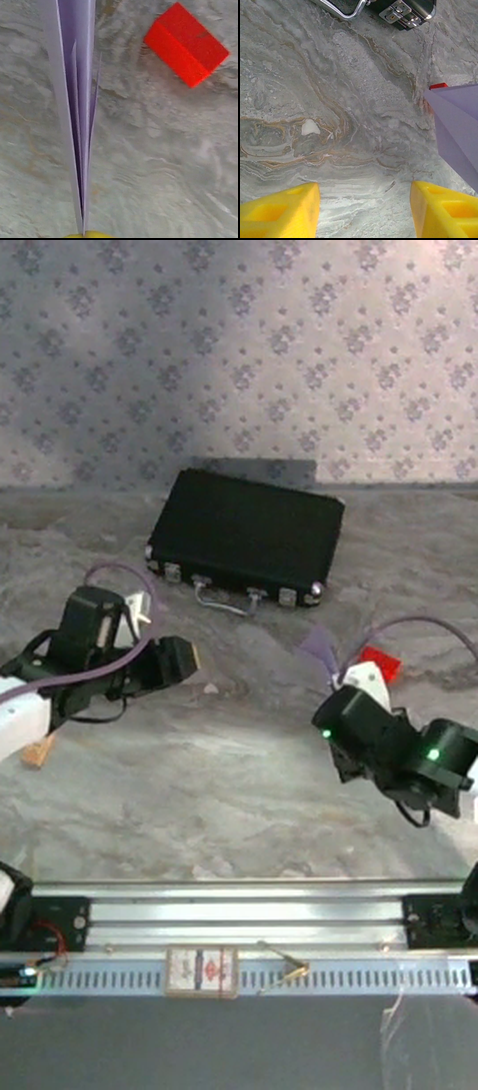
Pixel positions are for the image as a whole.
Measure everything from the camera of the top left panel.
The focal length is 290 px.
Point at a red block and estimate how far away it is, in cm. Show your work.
Pixel: (185, 43)
Endpoints: (158, 18), (212, 73)
Span in pixels = √((212 - 158)² + (73 - 18)²) = 77 px
Physical span ≈ 6.0 cm
Distance from the camera = focal length · physical span / span in pixels = 290 · 6.0 / 77 = 22.6 cm
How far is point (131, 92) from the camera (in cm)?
24.0
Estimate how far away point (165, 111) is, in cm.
24.0
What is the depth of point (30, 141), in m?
0.220
